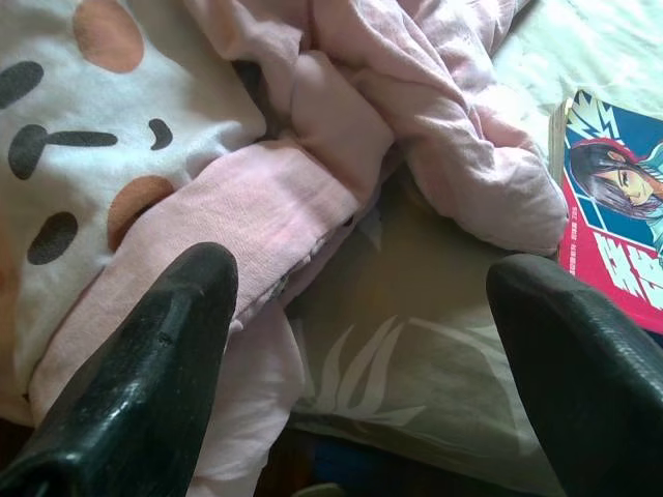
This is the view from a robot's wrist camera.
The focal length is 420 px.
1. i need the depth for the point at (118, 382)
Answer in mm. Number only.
56
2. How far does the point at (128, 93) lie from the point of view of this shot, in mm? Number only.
158
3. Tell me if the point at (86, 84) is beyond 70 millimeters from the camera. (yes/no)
yes
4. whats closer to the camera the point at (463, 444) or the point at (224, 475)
point at (224, 475)
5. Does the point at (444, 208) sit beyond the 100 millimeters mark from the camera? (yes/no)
yes
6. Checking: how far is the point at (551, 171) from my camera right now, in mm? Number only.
250
